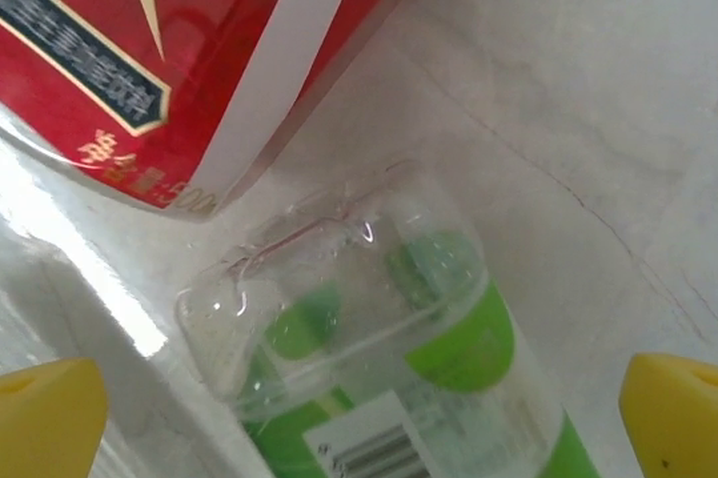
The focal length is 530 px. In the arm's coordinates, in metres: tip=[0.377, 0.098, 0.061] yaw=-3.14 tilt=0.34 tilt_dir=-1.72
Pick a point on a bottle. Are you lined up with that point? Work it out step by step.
Bottle: pixel (357, 338)
Spot straight below the gripper: (361, 385)
Gap right in the picture ≈ -0.001 m
Gap up in the picture ≈ 0.012 m
Picture right, in the arm's axes = (cos(yaw), sin(yaw)) = (cos(-3.14), sin(-3.14)) = (-1.000, -0.002)
Picture up, in the arm's axes = (-sin(yaw), cos(yaw)) = (0.002, -1.000)
Move = gap right × picture right + gap up × picture up = -0.001 × (-1.000, -0.002) + 0.012 × (0.002, -1.000) = (0.001, -0.012) m
Goal = tip + move = (0.377, 0.098) + (0.001, -0.012) = (0.378, 0.086) m
Distance to move = √(0.001² + (-0.012)²) = 0.012 m
Lined up (within 0.02 m)? 0.012 < 0.02, so yes
